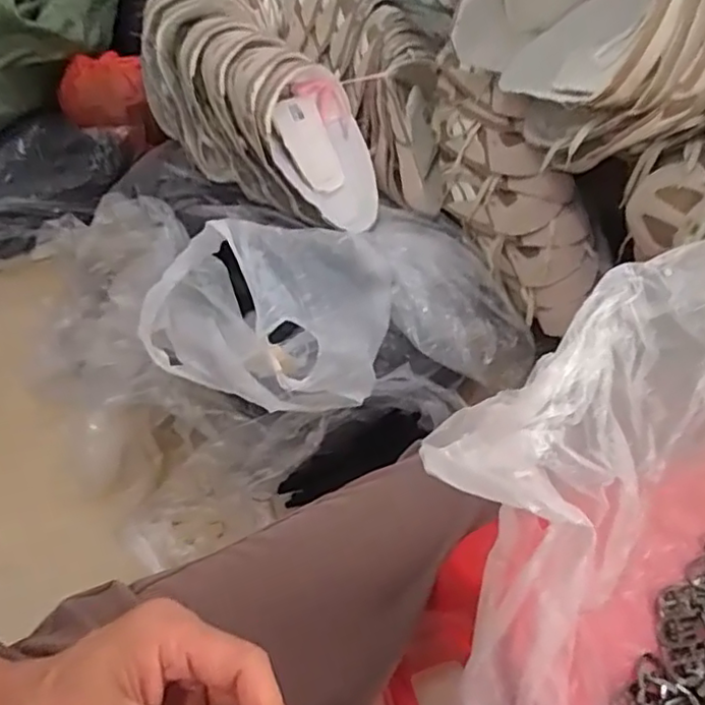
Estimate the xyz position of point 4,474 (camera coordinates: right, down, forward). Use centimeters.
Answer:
(-49.5, 17.7, 91.0)

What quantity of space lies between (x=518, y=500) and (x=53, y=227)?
3.195 ft

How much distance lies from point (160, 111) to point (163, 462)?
1.693ft

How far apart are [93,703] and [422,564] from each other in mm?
259

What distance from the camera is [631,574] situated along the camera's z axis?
12.79 inches

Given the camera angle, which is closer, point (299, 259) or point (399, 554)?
point (399, 554)

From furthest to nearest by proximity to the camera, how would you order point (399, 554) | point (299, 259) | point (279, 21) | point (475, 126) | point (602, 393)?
point (279, 21) → point (475, 126) → point (299, 259) → point (399, 554) → point (602, 393)

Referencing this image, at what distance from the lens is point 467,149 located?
0.870 metres

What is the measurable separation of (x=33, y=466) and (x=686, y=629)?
87.3 cm

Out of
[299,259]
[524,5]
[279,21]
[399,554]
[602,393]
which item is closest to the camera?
[602,393]

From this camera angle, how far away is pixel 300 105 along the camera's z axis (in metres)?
0.878

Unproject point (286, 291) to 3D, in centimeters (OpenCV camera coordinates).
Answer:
(-6.8, -6.2, 66.2)

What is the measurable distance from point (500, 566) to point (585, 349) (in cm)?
11.5

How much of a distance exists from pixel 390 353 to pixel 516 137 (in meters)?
0.323

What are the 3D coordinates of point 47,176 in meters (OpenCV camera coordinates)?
(-0.498, -0.285, 1.074)

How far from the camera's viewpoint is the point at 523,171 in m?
0.821

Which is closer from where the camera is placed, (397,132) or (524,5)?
(524,5)

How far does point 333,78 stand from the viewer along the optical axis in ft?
2.983

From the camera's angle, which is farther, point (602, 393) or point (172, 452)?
point (172, 452)

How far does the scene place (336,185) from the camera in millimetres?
895

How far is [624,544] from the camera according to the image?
0.958 ft

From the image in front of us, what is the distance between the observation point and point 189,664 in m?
0.227

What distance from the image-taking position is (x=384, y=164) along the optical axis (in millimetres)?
937
